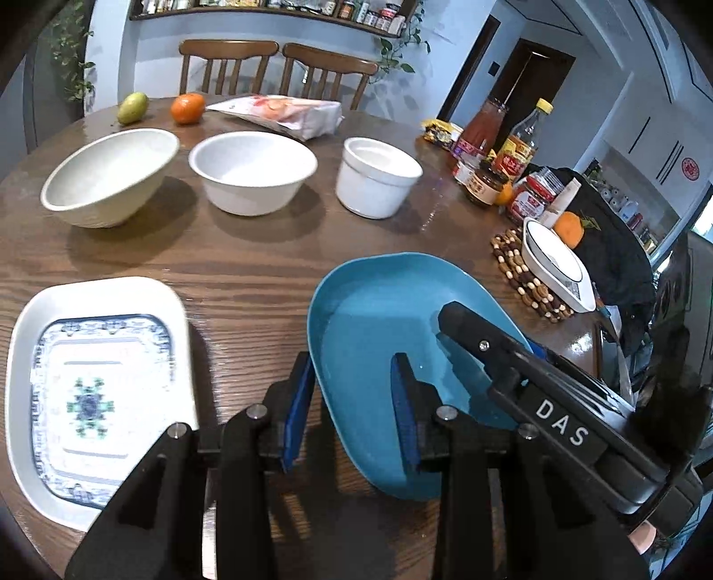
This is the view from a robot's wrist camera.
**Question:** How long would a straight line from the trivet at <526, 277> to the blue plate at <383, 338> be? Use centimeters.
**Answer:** 23.9 centimeters

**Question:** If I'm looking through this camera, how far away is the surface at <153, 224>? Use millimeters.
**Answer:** 181 millimeters

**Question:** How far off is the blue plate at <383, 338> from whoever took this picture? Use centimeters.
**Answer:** 14.0 centimeters

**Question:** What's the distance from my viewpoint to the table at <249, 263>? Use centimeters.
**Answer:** 19.2 centimeters

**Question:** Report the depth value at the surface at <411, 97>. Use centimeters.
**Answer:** 122.5 centimeters

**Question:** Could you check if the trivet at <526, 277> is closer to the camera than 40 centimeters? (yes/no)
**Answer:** yes

